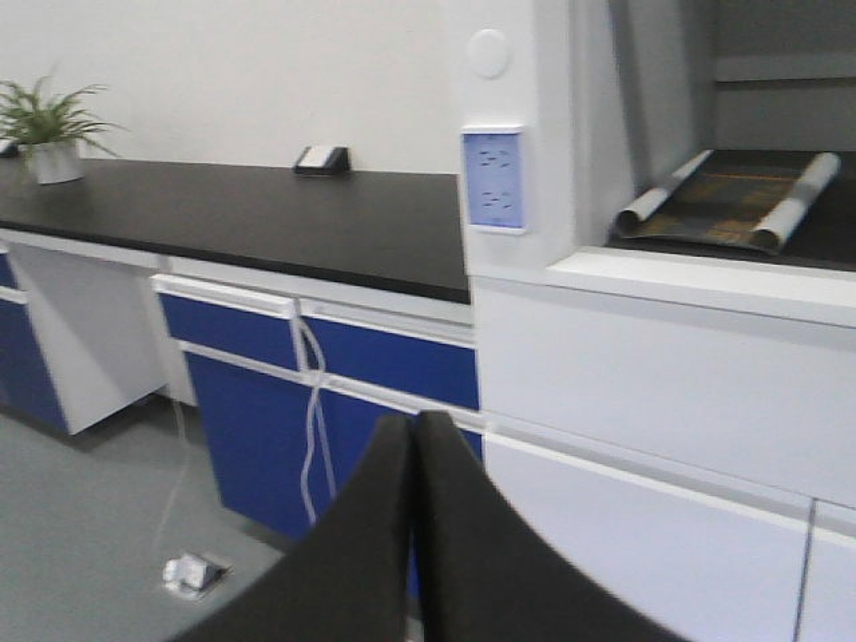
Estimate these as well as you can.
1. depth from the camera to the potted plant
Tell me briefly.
1.83 m.
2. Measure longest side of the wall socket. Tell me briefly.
Somewhere around 0.11 m.
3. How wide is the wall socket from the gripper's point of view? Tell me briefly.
Approximately 0.06 m.
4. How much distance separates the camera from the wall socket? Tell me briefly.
About 0.69 m from the camera.
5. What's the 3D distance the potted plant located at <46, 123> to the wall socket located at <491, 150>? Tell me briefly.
About 1.61 m, straight-line.
